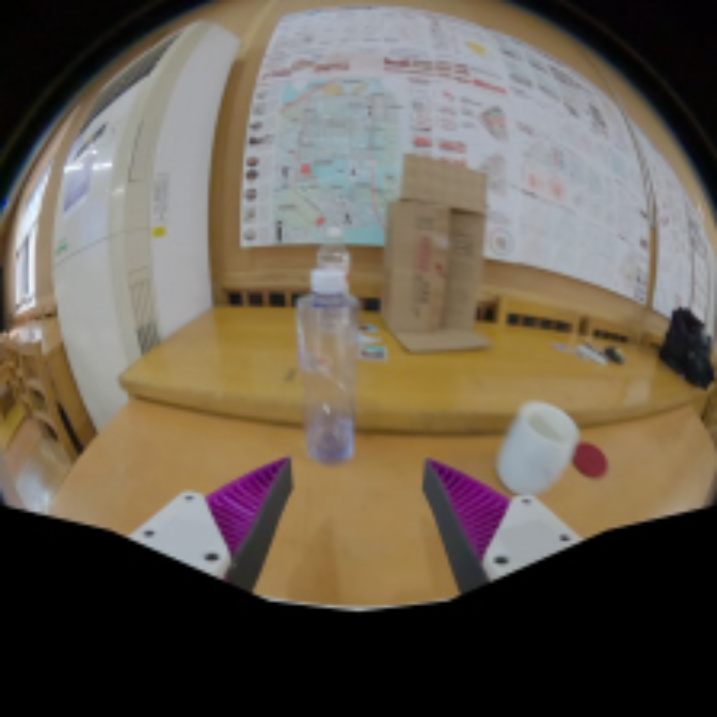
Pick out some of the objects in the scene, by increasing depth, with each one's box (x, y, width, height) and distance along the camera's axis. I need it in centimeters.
1. white mug: [496, 403, 83, 93], 24.8 cm
2. clear plastic bottle: [298, 269, 60, 195], 26.2 cm
3. cardboard box: [381, 154, 109, 198], 54.0 cm
4. clear plastic bottle: [317, 227, 32, 64], 55.0 cm

